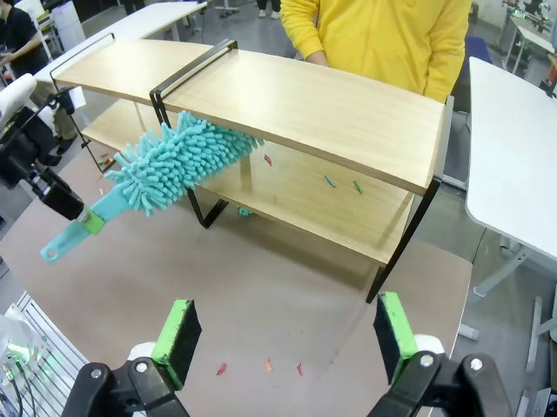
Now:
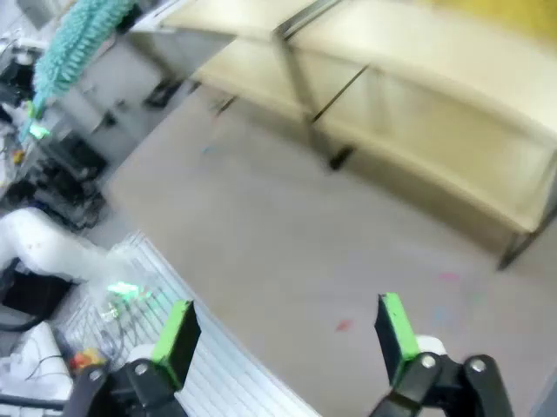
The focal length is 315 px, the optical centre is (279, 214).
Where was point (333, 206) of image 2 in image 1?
[205, 260]
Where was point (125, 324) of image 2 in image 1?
[21, 387]
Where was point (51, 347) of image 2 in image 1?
out of view
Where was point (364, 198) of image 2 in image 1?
[233, 251]
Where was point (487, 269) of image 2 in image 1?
[358, 303]
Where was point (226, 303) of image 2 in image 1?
[113, 358]
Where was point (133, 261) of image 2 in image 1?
[22, 324]
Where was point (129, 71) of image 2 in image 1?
hidden
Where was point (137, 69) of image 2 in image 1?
hidden
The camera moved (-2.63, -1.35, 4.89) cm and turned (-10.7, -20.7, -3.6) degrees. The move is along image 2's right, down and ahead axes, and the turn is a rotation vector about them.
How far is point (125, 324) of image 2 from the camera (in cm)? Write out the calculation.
Match in image 1: (21, 387)
Lens distortion: too large to triangulate
Depth ≈ 80.9 cm
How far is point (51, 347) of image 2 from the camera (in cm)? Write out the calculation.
Match in image 1: out of view, so can't triangulate
Depth ≈ 77.5 cm
